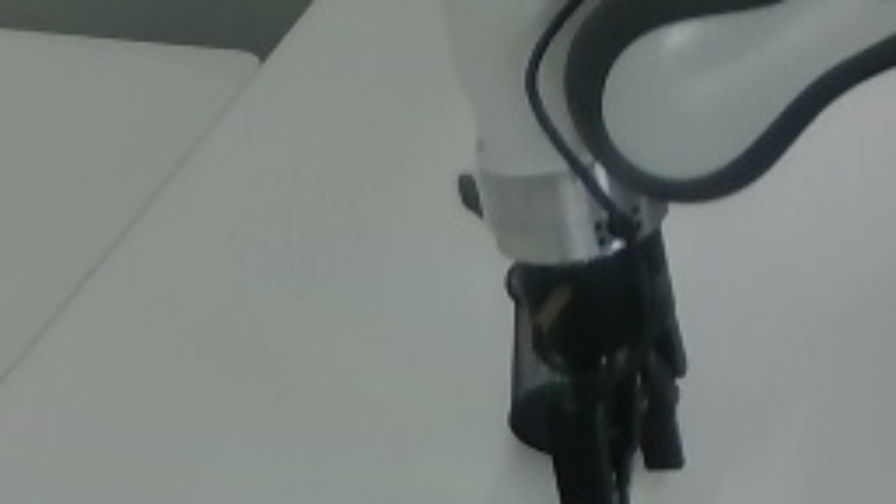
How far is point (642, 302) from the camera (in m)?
1.06
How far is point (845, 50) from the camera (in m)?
0.87
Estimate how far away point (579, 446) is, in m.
1.07
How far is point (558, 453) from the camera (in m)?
1.07
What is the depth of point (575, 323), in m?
1.06
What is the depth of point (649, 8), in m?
0.88
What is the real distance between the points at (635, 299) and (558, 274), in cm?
4.0
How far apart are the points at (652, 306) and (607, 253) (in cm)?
3.8
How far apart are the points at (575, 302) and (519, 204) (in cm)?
5.9
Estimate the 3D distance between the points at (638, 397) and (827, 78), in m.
0.25
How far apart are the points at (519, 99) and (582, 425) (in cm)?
16.4
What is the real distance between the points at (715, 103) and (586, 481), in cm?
26.4
